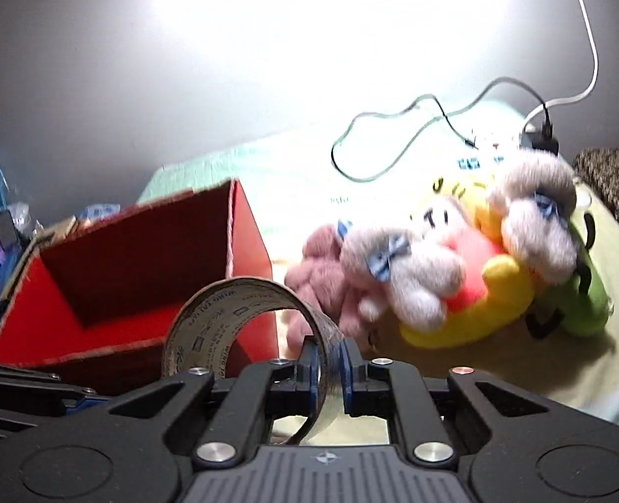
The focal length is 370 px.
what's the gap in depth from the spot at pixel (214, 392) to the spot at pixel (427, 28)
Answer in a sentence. It's 49.7 centimeters deeper.
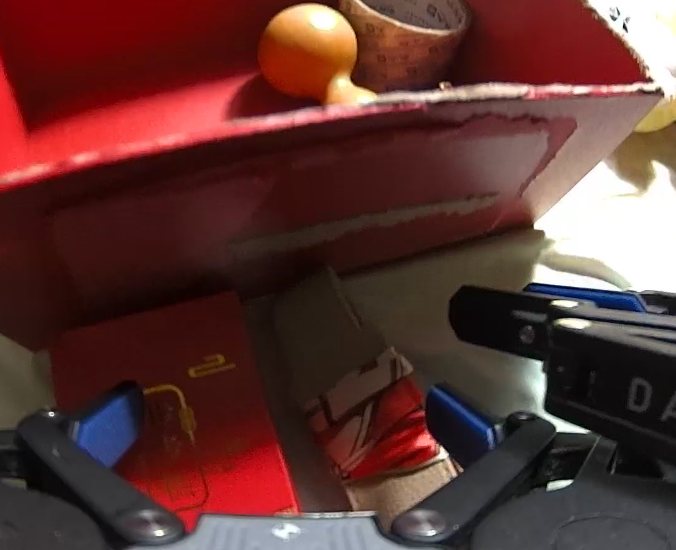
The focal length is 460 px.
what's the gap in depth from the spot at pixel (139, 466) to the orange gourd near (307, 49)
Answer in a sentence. It's 8.0 centimeters deeper.
